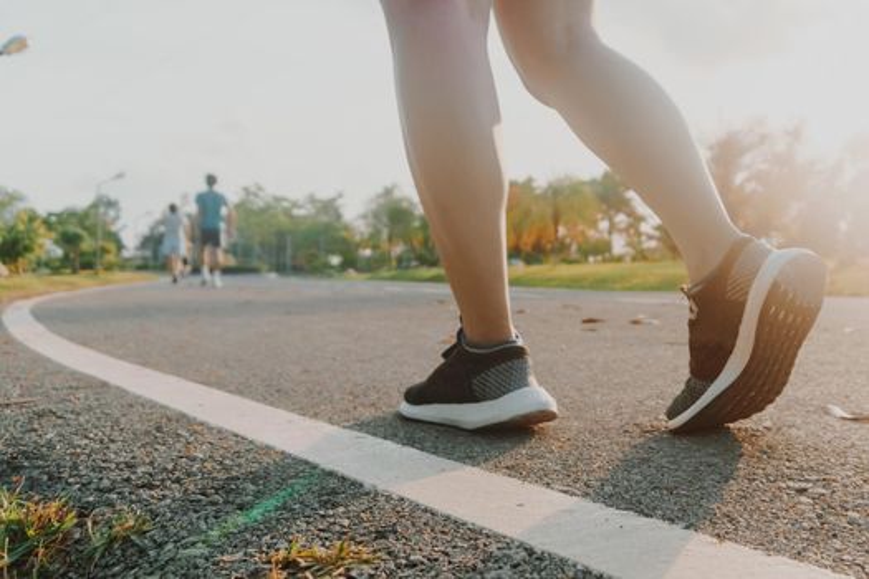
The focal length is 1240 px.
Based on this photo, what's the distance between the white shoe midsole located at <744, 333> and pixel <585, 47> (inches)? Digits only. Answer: 15.8
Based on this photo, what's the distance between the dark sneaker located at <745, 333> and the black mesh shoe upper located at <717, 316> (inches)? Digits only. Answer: 2.0
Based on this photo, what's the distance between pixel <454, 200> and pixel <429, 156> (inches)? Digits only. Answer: 2.3
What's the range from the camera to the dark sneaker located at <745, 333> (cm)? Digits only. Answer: 135.0
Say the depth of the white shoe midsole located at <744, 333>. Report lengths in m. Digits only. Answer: 1.351
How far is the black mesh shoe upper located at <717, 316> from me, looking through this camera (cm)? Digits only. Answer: 139.4
